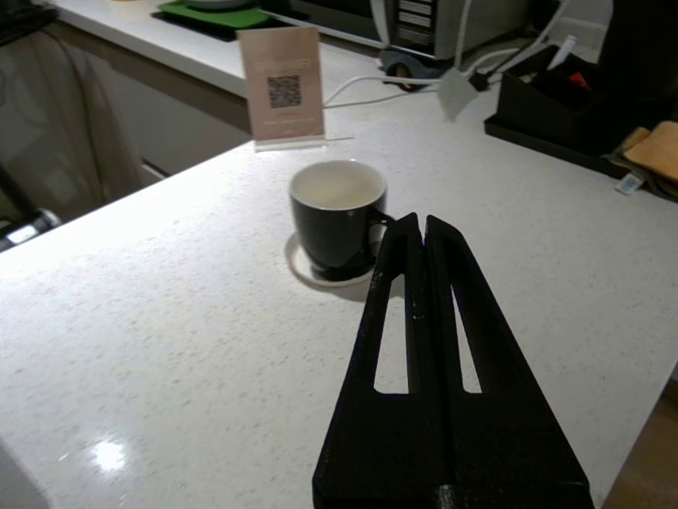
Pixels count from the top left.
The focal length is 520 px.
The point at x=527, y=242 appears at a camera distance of 556 mm.
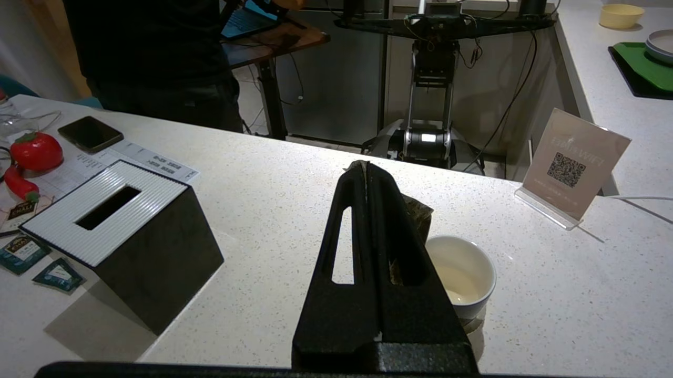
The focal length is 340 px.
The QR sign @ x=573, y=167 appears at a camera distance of 474 mm.
